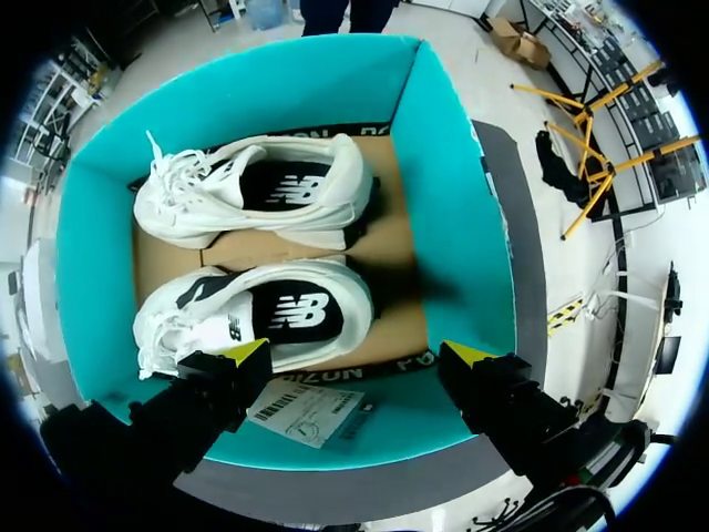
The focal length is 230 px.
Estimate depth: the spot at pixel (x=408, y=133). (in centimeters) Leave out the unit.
20.2
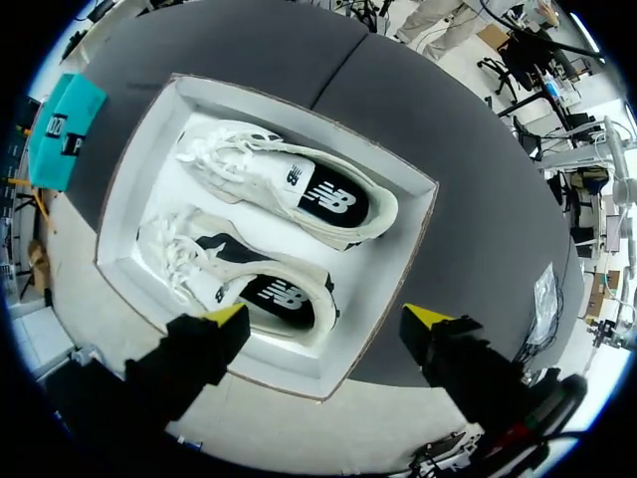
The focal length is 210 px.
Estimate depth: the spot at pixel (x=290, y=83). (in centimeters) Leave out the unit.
28.4
